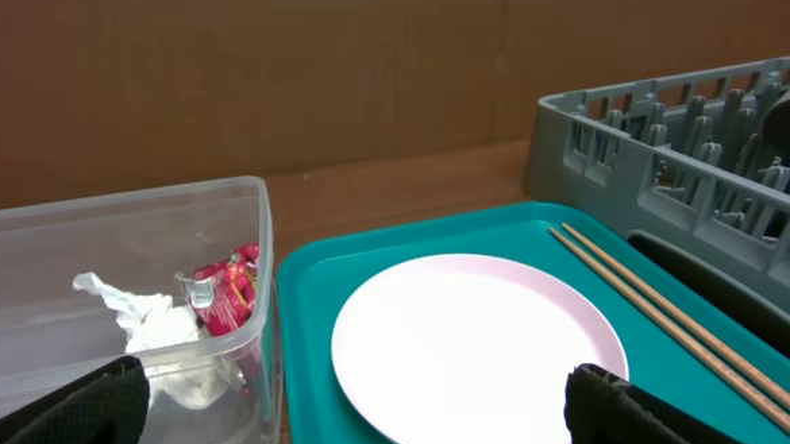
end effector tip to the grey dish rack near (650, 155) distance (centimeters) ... 35.6
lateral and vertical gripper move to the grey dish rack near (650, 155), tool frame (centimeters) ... 23.3 to the right, 3.0 down
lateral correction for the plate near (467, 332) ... right
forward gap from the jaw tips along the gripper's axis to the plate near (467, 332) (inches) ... 7.0
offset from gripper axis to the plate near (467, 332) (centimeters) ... 7.8 to the right, 13.4 down
